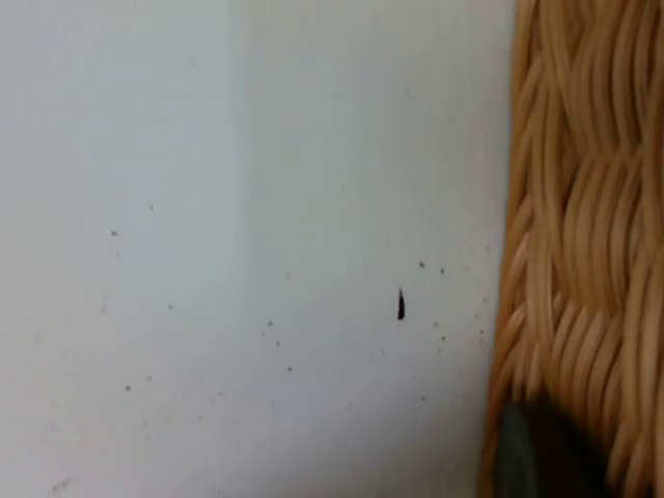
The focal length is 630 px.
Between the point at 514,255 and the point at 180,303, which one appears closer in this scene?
the point at 180,303

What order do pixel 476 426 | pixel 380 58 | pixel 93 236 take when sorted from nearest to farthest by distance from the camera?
pixel 93 236, pixel 380 58, pixel 476 426

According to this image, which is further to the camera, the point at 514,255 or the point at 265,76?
the point at 514,255

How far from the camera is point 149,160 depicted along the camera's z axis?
0.10m

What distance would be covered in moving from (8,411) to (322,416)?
0.05 m

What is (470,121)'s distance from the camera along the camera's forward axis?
0.13 metres

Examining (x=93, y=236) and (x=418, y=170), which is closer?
(x=93, y=236)

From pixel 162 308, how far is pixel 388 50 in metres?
0.06

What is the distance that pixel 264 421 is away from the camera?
0.11 m

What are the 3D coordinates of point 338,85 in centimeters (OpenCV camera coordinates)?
(0.1, -3.1, 11.4)

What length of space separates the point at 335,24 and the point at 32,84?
0.166 feet

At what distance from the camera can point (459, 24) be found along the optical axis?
0.12 meters

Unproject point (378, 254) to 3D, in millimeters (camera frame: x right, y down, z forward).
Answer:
(8, -1, 122)

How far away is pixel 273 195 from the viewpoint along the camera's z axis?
0.11 m

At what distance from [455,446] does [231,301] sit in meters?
0.06

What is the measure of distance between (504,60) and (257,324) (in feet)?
0.24

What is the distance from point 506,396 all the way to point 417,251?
0.125 feet

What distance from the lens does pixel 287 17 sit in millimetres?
107

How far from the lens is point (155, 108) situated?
97 mm

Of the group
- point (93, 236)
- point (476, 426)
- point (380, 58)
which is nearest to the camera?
point (93, 236)

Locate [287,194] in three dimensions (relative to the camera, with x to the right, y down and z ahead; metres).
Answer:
(-0.008, -0.011, 0.111)

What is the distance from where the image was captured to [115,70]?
94mm

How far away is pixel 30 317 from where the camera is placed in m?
0.09
